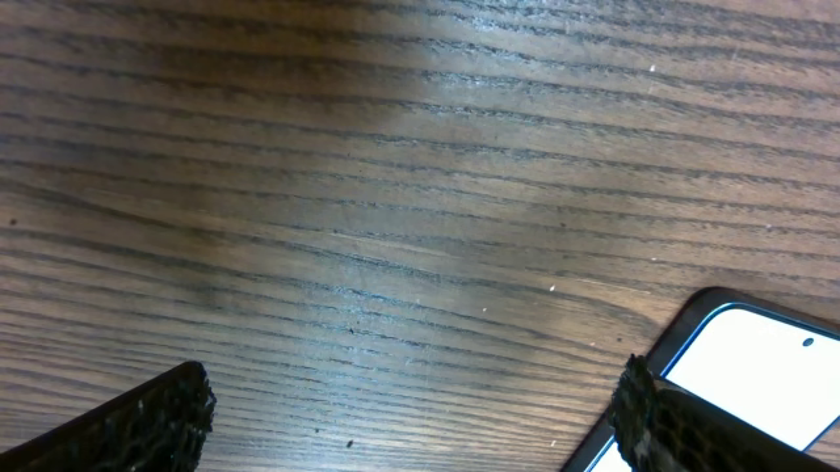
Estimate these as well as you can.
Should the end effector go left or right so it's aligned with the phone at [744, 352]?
right
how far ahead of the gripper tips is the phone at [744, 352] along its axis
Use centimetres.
2.7
